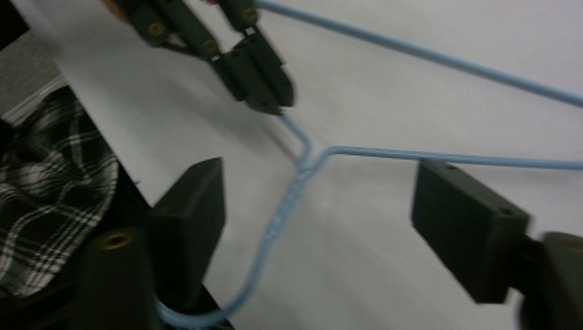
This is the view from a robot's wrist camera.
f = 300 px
1. whats closer to the camera the spot at pixel (472, 65) or the spot at pixel (492, 184)
The spot at pixel (492, 184).
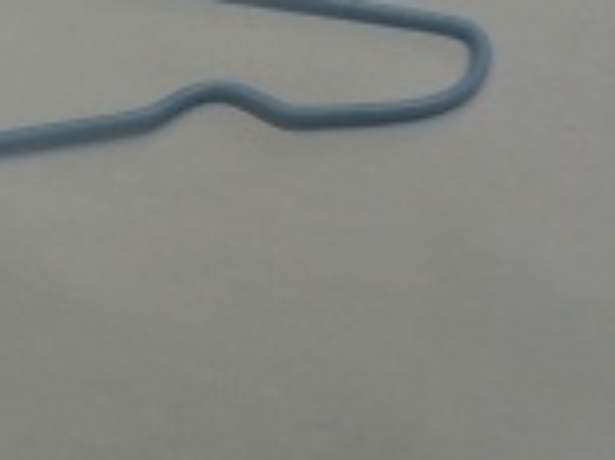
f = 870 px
2. whats closer to the camera the spot at pixel (597, 339) or the spot at pixel (335, 1)
The spot at pixel (597, 339).
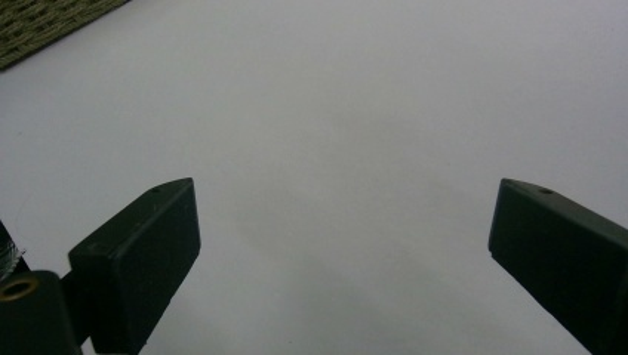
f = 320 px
3. whats closer to the camera the spot at pixel (411, 207) or the spot at pixel (541, 27)
The spot at pixel (411, 207).
